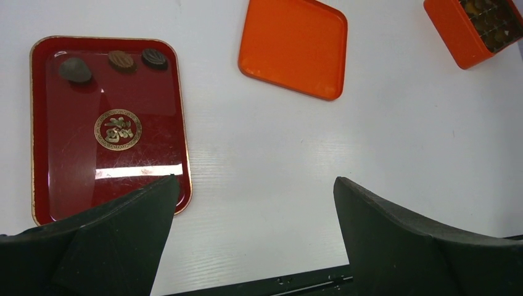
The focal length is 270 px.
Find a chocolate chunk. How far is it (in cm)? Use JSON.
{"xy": [153, 58], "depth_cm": 36.3}
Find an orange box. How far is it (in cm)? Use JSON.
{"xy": [478, 24], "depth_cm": 56.3}
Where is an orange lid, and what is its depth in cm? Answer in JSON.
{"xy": [293, 49], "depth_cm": 45.2}
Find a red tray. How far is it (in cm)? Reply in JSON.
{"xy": [89, 169], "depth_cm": 32.3}
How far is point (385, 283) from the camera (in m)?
0.087
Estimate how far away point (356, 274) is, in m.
0.113
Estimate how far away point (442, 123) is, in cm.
53.4
